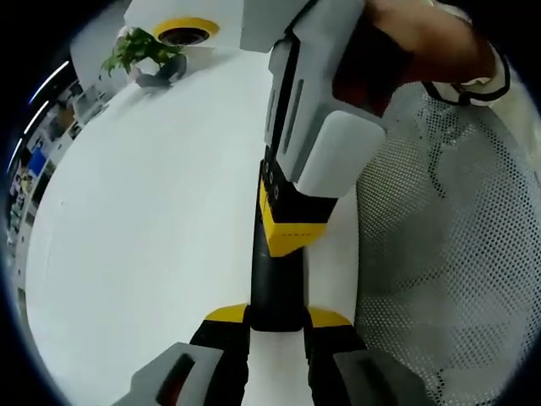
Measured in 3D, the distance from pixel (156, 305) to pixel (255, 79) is 0.414 meters.
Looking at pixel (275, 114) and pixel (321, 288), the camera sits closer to pixel (275, 114).
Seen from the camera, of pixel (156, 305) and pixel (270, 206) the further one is pixel (156, 305).
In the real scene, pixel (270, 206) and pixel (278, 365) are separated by 0.122 meters, point to point.
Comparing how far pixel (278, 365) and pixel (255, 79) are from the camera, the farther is pixel (255, 79).
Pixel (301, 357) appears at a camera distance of 0.106 meters.
